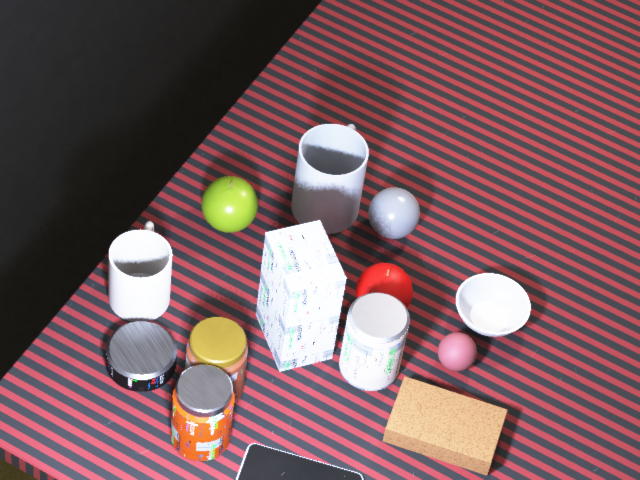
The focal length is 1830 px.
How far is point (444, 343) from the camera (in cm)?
224.1
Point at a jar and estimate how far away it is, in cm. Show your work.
Pixel: (202, 412)
Opposite edges: (172, 409), (232, 416)
Apparent size = √((232 − 172)² + (416 − 409)²) = 60 px
Actual size ≈ 7.0 cm
Distance = focal length × actual size ÷ apparent size = 1830 × 7.0 ÷ 60 = 213.5 cm
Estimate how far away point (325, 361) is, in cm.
225.6
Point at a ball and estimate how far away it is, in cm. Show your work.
Pixel: (394, 213)
Opposite edges: (376, 231), (411, 195)
Apparent size = √((411 − 376)² + (231 − 195)²) = 50 px
Actual size ≈ 6.4 cm
Distance = focal length × actual size ÷ apparent size = 1830 × 6.4 ÷ 50 = 234.2 cm
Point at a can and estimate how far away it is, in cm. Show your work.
Pixel: (374, 341)
Opposite edges: (362, 389), (384, 293)
Apparent size = √((384 − 362)² + (389 − 293)²) = 98 px
Actual size ≈ 12.4 cm
Distance = focal length × actual size ÷ apparent size = 1830 × 12.4 ÷ 98 = 231.6 cm
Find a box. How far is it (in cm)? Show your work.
Pixel: (445, 425)
Opposite edges: (393, 408), (497, 442)
Apparent size = √((497 − 393)² + (442 − 408)²) = 109 px
Actual size ≈ 13.0 cm
Distance = focal length × actual size ÷ apparent size = 1830 × 13.0 ÷ 109 = 218.3 cm
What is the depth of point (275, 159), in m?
2.451
